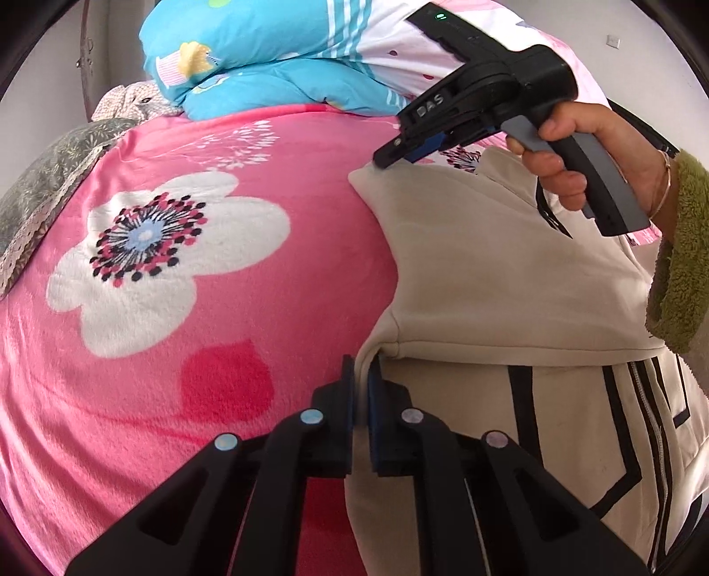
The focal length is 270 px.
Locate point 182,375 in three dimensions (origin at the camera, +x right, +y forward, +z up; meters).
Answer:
(-0.088, 0.115, -0.039)

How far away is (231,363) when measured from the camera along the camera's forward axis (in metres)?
0.12

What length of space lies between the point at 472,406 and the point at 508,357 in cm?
3.7

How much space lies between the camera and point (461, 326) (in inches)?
5.04

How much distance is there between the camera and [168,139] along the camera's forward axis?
332 mm

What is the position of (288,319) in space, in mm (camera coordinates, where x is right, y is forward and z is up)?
(-37, 148, -12)

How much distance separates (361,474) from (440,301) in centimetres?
9.3

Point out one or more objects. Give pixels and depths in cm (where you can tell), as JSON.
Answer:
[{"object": "grey patterned cloth", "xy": [48, 176]}, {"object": "cream jacket", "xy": [508, 275], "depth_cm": 16.7}, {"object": "pink fleece blanket", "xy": [222, 310], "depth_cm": 14.6}, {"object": "green fleece sleeve", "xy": [678, 247]}]

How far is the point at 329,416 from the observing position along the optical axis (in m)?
0.08

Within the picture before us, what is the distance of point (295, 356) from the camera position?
133 mm

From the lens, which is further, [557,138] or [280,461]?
[557,138]

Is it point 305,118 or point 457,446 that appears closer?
point 457,446

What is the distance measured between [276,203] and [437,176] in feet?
0.54

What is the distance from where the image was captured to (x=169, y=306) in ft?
0.47

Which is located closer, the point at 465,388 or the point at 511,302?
the point at 465,388

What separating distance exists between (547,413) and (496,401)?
3.9 cm

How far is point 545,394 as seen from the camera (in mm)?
124

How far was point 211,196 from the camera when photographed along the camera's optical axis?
225mm
